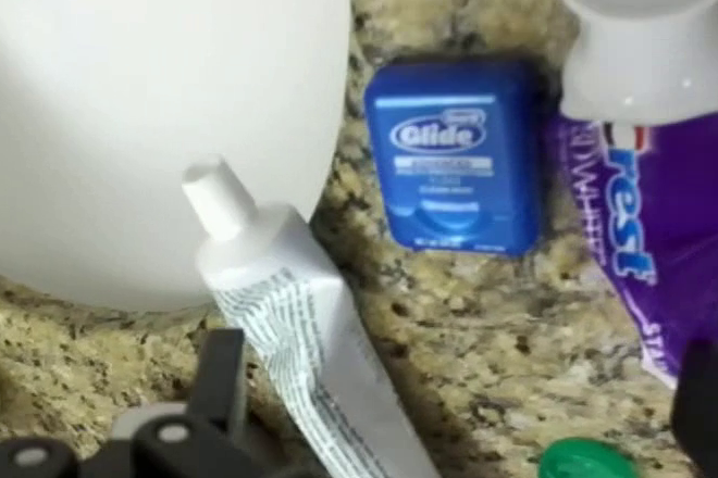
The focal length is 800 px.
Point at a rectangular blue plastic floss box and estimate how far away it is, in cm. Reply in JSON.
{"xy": [448, 110], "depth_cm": 18.9}
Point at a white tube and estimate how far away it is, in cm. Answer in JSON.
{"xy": [274, 280], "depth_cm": 23.8}
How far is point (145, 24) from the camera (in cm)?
24.3
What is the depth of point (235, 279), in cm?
23.7
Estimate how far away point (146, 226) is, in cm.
30.7
